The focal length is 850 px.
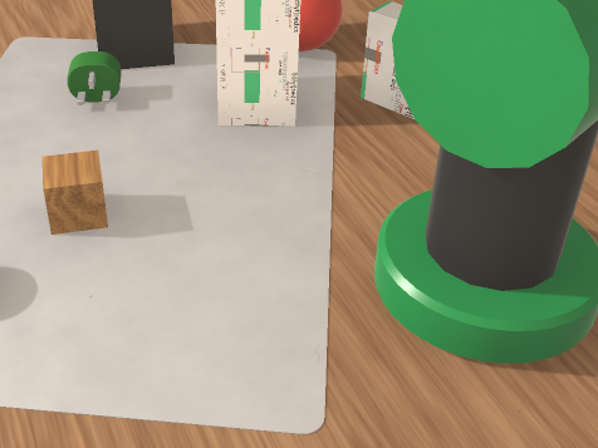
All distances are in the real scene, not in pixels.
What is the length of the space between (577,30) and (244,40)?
1.093 feet

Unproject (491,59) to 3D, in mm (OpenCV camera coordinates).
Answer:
(92, -79, 417)

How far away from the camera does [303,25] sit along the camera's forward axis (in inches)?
30.66

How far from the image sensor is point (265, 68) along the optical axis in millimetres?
682

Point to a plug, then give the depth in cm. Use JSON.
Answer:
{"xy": [94, 77], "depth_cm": 72.1}

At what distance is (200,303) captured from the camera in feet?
1.794

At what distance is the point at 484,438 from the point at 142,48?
480mm

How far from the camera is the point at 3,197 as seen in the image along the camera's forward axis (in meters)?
0.625

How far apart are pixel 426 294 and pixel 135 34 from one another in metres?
0.403

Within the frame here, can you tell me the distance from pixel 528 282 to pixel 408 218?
90 millimetres

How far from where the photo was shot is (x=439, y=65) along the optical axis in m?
0.439

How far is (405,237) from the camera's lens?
1.817ft

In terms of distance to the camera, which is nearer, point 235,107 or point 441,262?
point 441,262

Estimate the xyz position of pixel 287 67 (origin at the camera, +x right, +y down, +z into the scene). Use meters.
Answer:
(-0.010, -0.127, 0.682)

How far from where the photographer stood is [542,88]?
0.407m

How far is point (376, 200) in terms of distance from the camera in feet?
2.109
